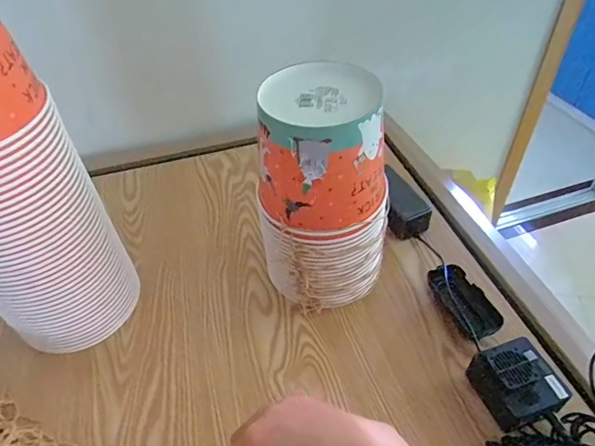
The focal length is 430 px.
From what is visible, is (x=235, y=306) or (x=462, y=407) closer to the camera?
(x=462, y=407)

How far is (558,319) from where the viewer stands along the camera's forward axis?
56.3 centimetres

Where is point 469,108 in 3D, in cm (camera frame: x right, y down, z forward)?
(49.0, -32.6, 122.9)

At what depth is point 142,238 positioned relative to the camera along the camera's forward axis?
690mm

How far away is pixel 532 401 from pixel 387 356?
0.523 ft

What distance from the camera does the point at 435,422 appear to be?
0.477 metres

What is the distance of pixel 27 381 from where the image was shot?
0.528m

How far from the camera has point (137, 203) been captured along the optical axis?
745mm

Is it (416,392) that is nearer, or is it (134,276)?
(416,392)

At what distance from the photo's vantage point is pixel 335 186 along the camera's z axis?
44.3cm

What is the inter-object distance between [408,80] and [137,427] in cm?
116.0

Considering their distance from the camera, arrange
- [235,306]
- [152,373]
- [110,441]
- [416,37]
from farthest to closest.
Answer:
1. [416,37]
2. [235,306]
3. [152,373]
4. [110,441]

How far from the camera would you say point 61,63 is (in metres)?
0.801

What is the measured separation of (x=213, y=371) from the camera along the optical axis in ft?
1.745

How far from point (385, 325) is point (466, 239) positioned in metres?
0.211

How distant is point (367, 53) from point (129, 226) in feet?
2.749

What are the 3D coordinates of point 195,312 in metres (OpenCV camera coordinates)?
(-0.141, 0.123, 0.592)

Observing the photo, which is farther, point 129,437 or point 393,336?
point 393,336

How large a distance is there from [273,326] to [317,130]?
0.932 feet

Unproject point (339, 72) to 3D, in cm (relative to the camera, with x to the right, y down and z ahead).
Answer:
(4.6, -16.5, 47.2)

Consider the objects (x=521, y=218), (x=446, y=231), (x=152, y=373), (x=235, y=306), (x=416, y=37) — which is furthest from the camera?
(x=521, y=218)

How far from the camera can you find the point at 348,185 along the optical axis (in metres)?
0.448

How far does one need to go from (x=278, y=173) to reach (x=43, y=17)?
1.979 feet
